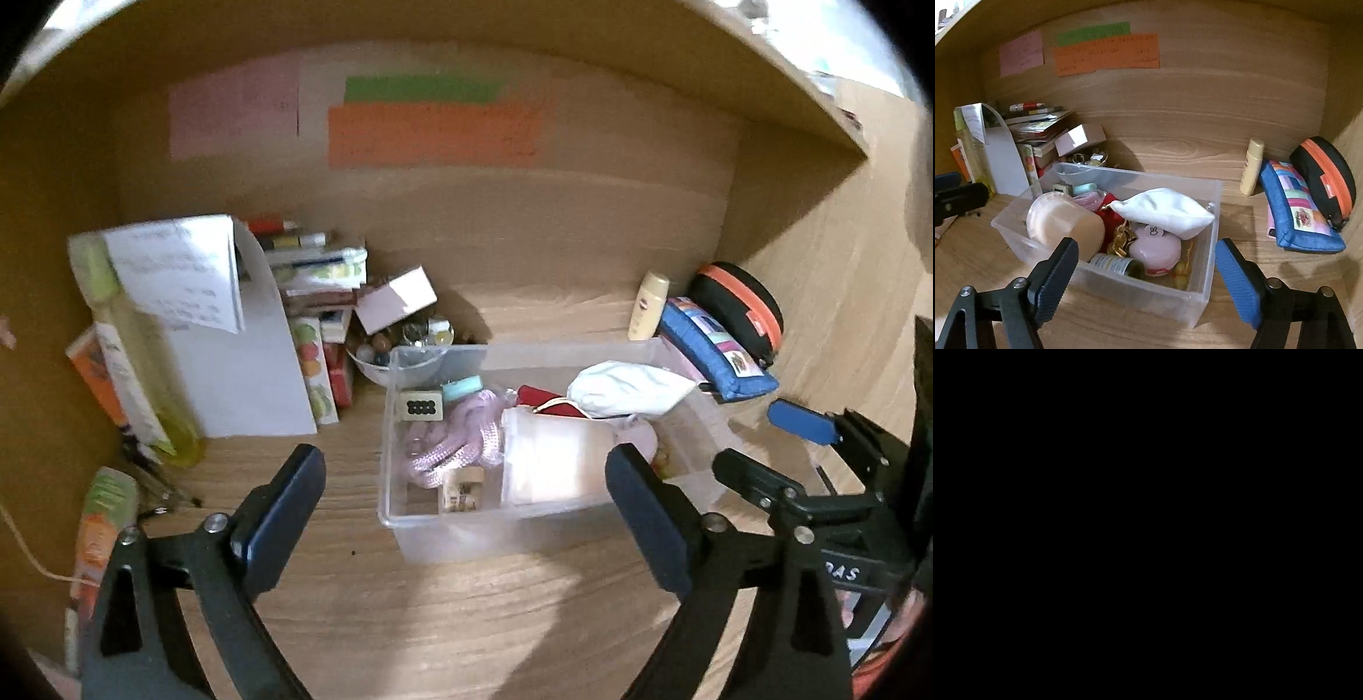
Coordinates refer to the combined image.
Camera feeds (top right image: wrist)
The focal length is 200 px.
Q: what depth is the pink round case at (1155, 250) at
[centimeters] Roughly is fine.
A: 21 cm
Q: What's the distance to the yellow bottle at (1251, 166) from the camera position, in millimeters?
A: 313 mm
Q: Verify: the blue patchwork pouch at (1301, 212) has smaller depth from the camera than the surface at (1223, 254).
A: no
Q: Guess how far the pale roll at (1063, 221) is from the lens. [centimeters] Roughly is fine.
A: 17 cm
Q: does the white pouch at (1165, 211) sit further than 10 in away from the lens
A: no
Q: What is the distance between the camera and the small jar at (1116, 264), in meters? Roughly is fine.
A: 0.18 m
